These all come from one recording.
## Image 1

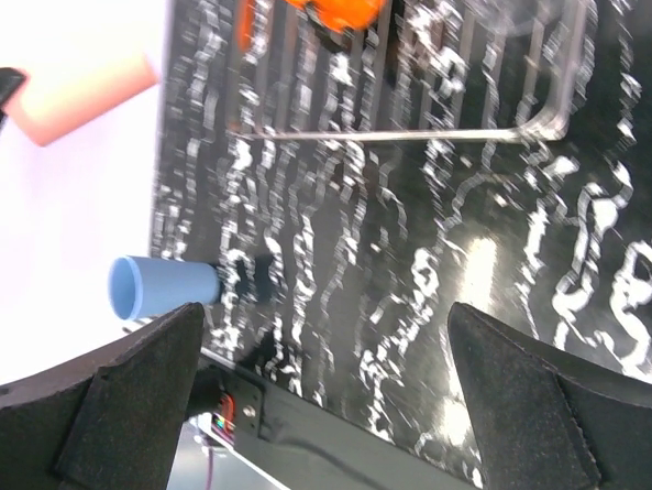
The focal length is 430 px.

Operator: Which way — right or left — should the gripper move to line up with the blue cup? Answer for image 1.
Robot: left
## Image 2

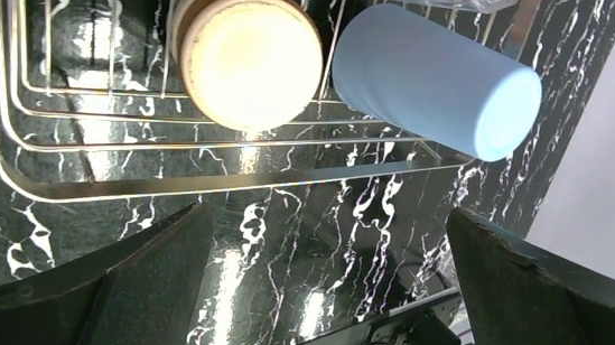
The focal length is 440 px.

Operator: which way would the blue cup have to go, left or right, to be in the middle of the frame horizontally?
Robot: left
